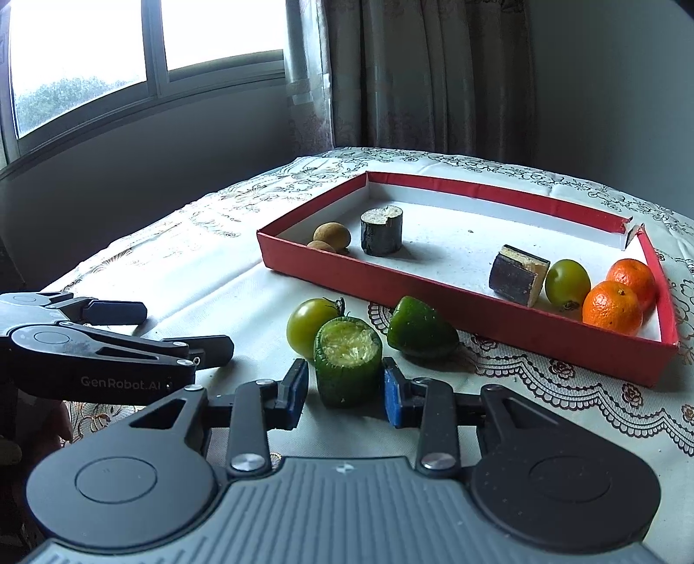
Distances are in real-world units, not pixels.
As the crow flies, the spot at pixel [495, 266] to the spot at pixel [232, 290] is 20 centimetres.
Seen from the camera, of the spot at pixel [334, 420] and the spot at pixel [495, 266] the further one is the spot at pixel [495, 266].
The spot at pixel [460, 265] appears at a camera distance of 25 centimetres.
